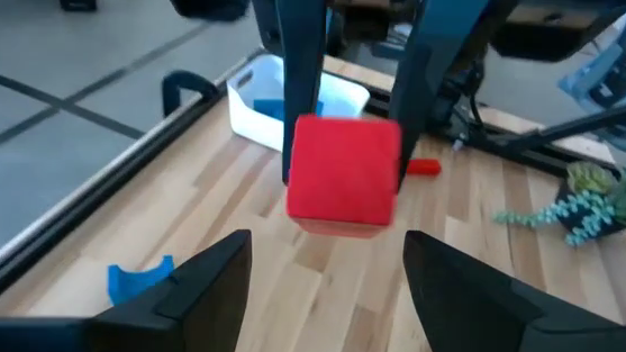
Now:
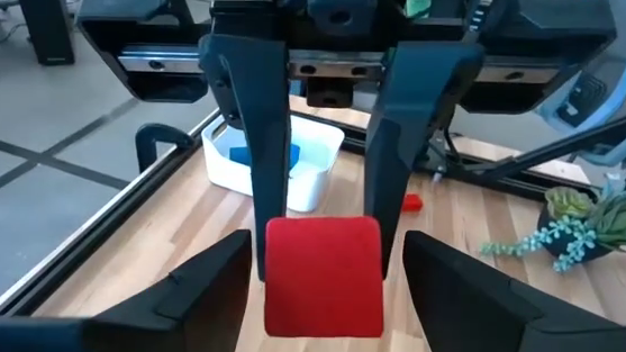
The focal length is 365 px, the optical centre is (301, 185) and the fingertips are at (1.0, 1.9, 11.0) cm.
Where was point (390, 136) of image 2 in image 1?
[420, 58]
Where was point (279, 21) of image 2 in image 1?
out of view
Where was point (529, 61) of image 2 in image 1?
[569, 1]
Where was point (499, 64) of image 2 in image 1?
[537, 4]
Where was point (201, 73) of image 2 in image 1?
out of view
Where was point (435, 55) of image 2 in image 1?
out of view
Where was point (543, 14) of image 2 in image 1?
out of view
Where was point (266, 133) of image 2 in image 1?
[303, 48]
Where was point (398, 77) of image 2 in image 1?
[435, 1]
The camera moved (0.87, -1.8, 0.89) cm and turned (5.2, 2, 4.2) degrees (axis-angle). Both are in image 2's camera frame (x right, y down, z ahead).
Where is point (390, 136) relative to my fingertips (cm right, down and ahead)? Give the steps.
Same point in image 1: (420, 58)
Lens distortion: small
Without the rotation = (420, 58) rotated by (-5.2, -2, -4.2) degrees = (395, 88)
Shift in y = 88 - 136 = -48 px
Pixels from centre = 88 - 185 = -97 px
Depth = (focal length * move down - pixels from centre * move ahead) / shift = (365 * (-1.8) - (-97) * 0.89) / (-48) = (-657 - (-86.33)) / (-48) = -570.67 / (-48) = 11.9 cm
Right of the camera = (x - centre x) * depth / focal length = (390 - 301) * 11.9 / 365 = 2.9 cm
Down from the camera = (y - centre y) * depth / focal length = (136 - 185) * 11.9 / 365 = -1.6 cm
Offset = (right, down, depth) - fingertips = (2.9, -1.6, 11.9) - (1.0, 1.9, 11.0) = (1.9, -3.5, 0.9) cm
Is that point where the fingertips would close? no
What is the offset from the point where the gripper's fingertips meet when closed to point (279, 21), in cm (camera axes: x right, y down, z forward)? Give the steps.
Same point in image 1: out of view, so can't triangulate
Estimated depth ~ 13.1 cm
Right of the camera = (x - centre x) * depth / focal length = (279 - 301) * 13.1 / 365 = -0.8 cm
Down from the camera = (y - centre y) * depth / focal length = (21 - 185) * 13.1 / 365 = -5.9 cm
Offset = (right, down, depth) - fingertips = (-0.8, -5.9, 13.1) - (1.0, 1.9, 11.0) = (-1.8, -7.8, 2.1) cm
Is that point where the fingertips would close? no
